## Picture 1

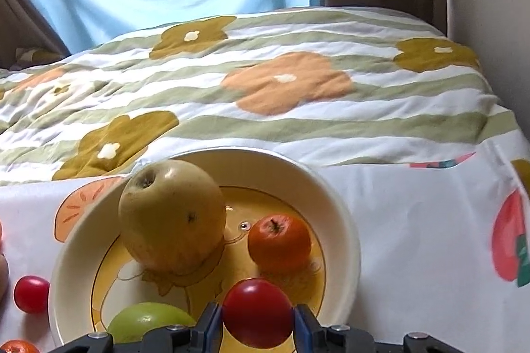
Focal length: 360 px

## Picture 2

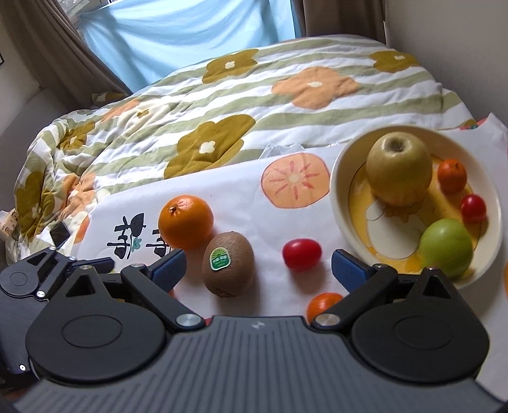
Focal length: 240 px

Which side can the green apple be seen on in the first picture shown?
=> left
